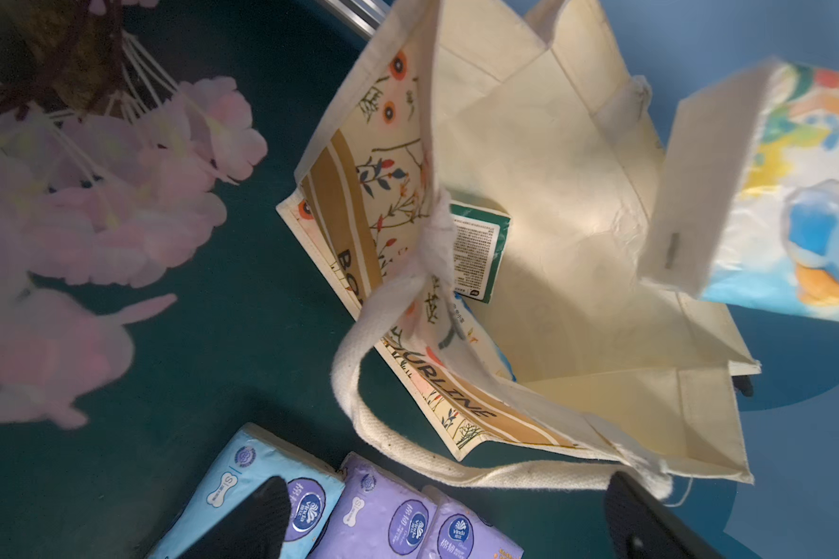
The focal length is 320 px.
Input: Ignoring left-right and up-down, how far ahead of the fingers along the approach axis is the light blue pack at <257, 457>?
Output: The light blue pack at <257, 457>: 10.8 cm.
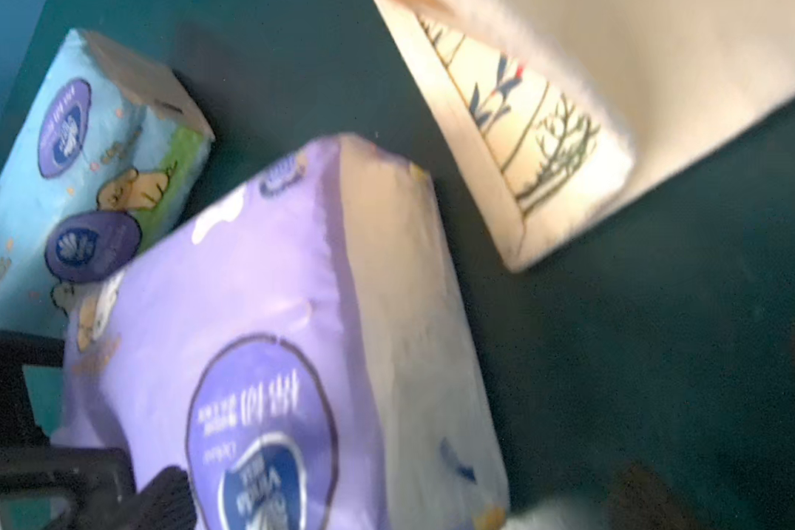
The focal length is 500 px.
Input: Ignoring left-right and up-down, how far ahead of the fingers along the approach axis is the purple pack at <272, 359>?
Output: The purple pack at <272, 359>: 2.7 cm.
